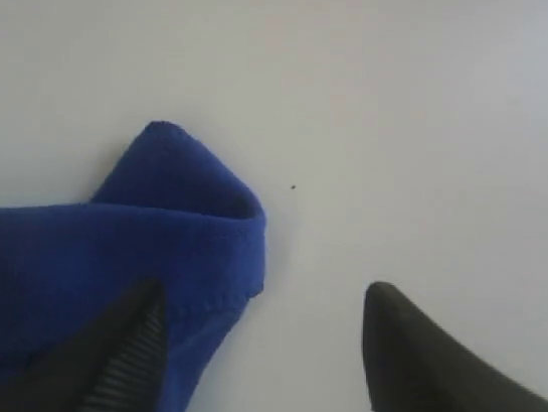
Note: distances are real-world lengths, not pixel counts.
Going straight from point (234, 89) to point (367, 239) covers 9 cm.
The z-distance from the camera to point (234, 89) is 22 cm.
In camera coordinates, point (204, 106) has a depth of 22 cm.
Relative to the camera, point (367, 239) sits at a depth of 23 cm.
Seen from the camera, point (120, 91) lies at a depth of 22 cm.
The estimated depth of point (433, 225) from the camera is 23 cm.
Point (470, 172) and point (120, 91) are 16 cm apart.
